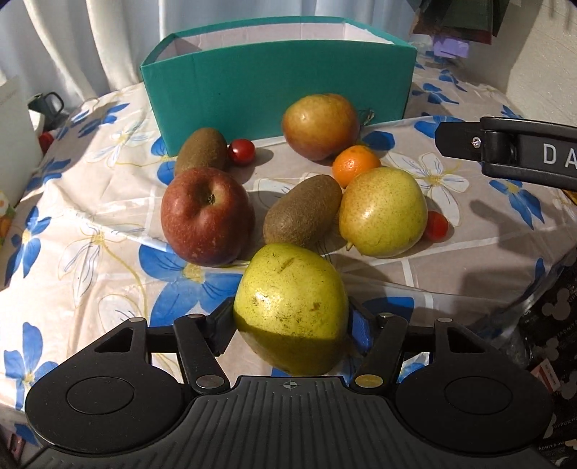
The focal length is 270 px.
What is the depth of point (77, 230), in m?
0.209
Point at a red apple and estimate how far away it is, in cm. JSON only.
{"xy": [207, 212], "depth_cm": 15.7}
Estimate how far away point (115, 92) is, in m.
0.428
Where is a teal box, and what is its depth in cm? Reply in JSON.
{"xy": [233, 77], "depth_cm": 21.2}
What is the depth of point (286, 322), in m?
0.107
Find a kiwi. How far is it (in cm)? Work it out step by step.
Location: (301, 217)
Endpoints: (285, 195), (322, 236)
Size in the image = √((322 − 285)² + (236 − 195)²) = 55 px
Physical size ≈ 3.7 cm
Depth = focal length × physical size ÷ size in the image = 270 × 3.7 ÷ 55 = 18.2 cm
